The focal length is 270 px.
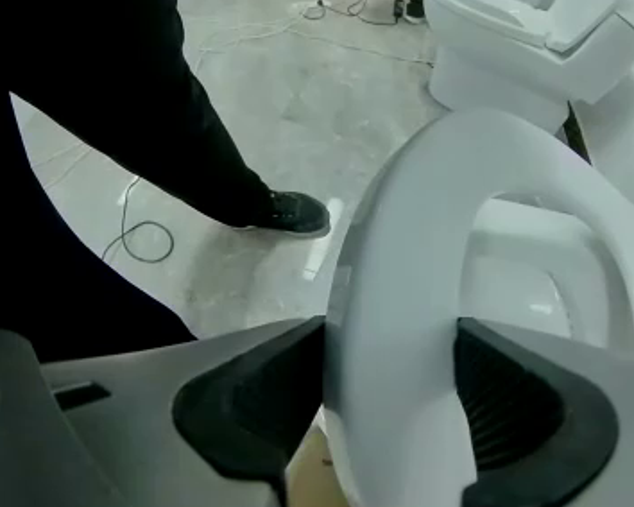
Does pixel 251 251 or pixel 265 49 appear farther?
pixel 265 49

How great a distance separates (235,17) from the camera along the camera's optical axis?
3.755 ft

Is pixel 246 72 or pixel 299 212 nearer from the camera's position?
pixel 299 212

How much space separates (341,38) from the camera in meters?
1.054

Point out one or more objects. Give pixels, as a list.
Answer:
- toilet seat [418, 253]

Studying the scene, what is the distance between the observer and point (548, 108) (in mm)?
640

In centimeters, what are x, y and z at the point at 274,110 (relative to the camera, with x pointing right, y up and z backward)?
(-17.5, 50.6, -90.4)

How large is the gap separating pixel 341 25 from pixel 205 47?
2.309 ft

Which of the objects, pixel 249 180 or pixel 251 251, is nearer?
pixel 249 180

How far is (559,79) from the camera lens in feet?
1.632

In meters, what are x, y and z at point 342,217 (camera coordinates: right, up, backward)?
(0.072, 0.100, -0.766)

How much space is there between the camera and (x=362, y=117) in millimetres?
883

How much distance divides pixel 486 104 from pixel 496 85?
0.322 ft

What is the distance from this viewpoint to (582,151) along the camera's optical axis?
71.0 centimetres

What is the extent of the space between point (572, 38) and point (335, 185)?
89.3 cm

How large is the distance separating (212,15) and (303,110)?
3.313 ft

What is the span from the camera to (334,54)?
1.010 metres

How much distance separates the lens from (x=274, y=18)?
112.7cm
